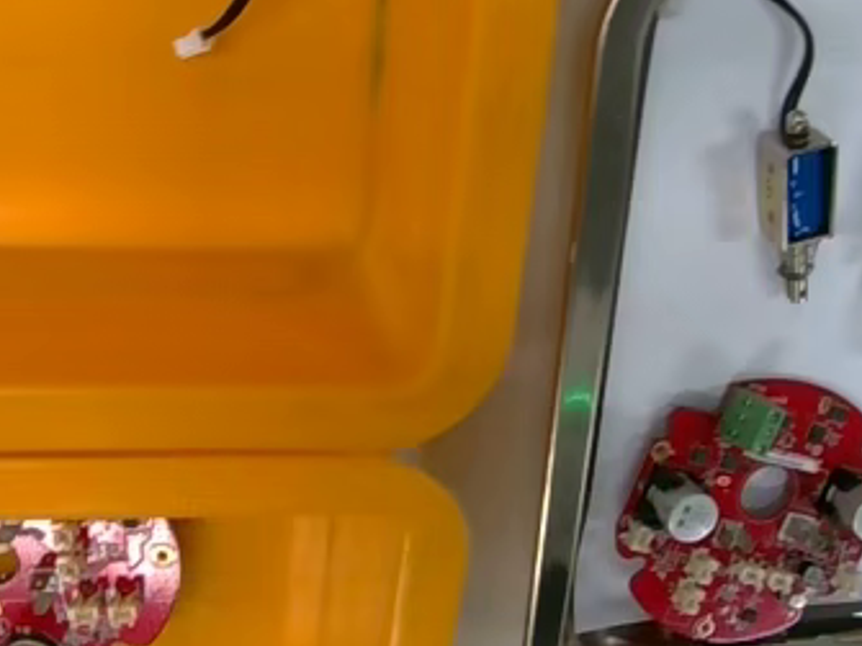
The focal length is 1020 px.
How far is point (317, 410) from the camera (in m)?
0.214
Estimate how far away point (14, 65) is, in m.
0.241
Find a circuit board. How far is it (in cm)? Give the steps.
Pixel: (755, 567)
Edges: (705, 638), (798, 382)
Apparent span = √((798 − 705)² + (638 − 382)²) = 272 px
True span ≈ 9.0 cm
Depth = focal length × true span / apparent span = 1020 × 9.0 / 272 = 33.8 cm
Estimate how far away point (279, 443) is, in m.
0.216
